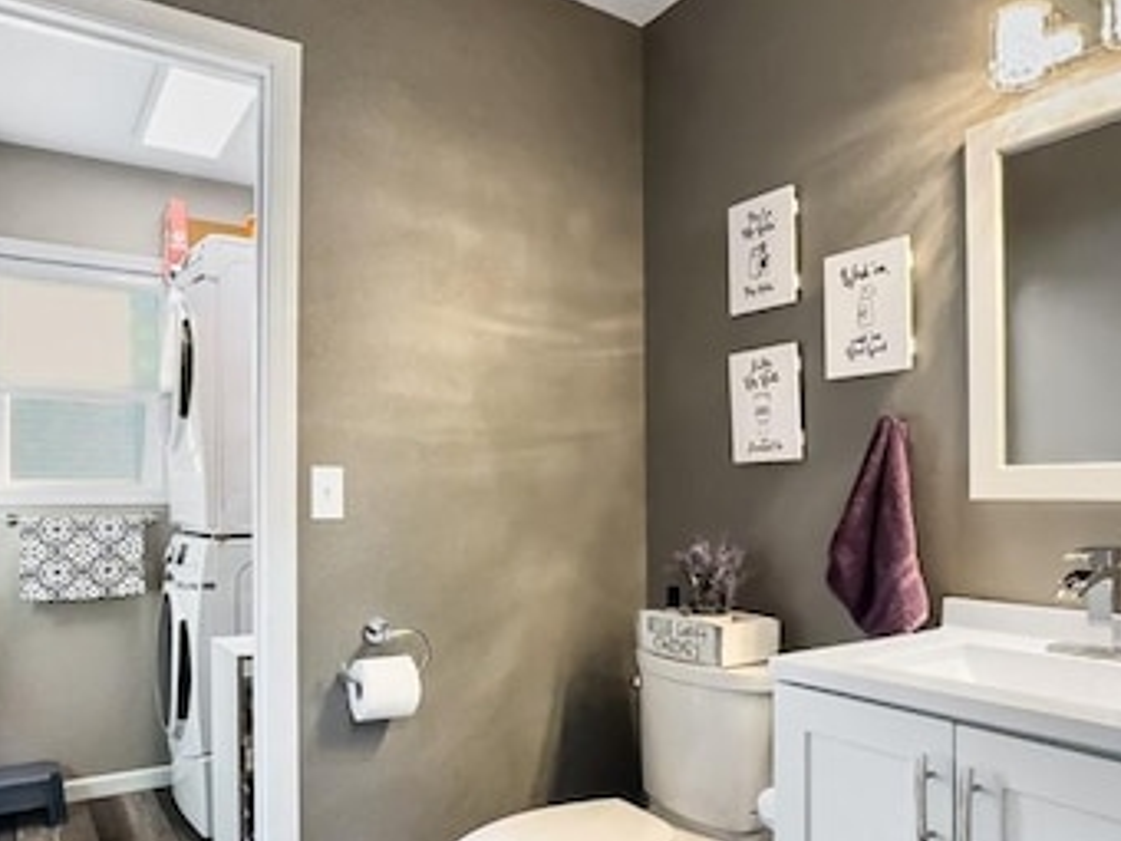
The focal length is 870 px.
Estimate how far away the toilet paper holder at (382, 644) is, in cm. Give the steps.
Endpoints: (348, 656), (431, 656)
Actual size ≈ 20.0 cm
Size in the image = 431 − 348 = 83 px
Depth = focal length × actual size ÷ size in the image = 870 × 20.0 ÷ 83 = 209.6 cm
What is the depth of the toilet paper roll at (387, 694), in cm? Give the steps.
Endpoints: (344, 688), (423, 688)
Actual size ≈ 17.9 cm
Size in the image = 423 − 344 = 79 px
Depth = focal length × actual size ÷ size in the image = 870 × 17.9 ÷ 79 = 197.1 cm
